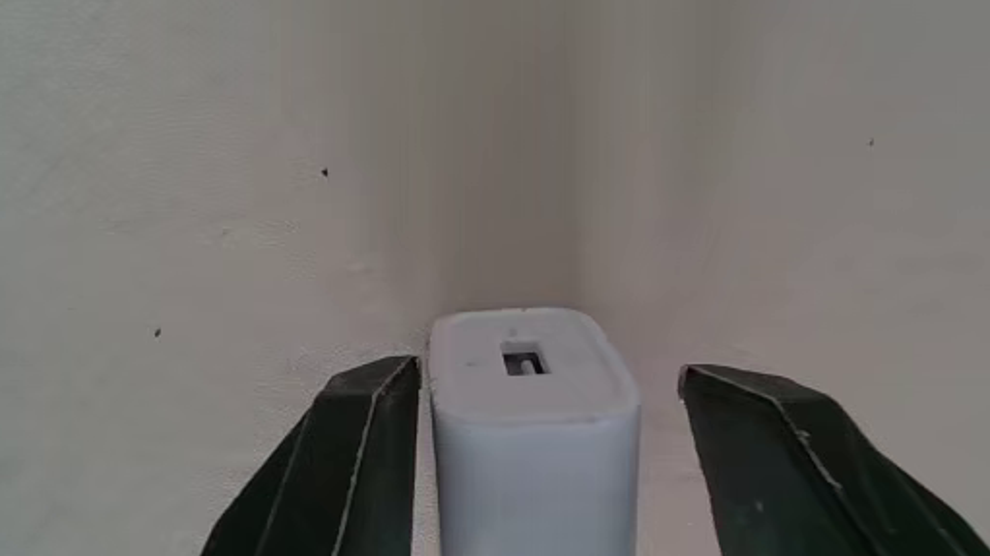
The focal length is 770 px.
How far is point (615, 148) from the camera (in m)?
0.115
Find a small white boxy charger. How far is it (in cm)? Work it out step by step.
Location: (533, 394)
Endpoints: (442, 534), (633, 523)
Span in pixels = sqrt((633 - 442)^2 + (534 - 523)^2) = 191 px
Physical span ≈ 2.3 cm
Depth = focal length * physical span / span in pixels = 770 * 2.3 / 191 = 9.3 cm
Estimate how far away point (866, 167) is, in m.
0.121
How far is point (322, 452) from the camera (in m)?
0.074
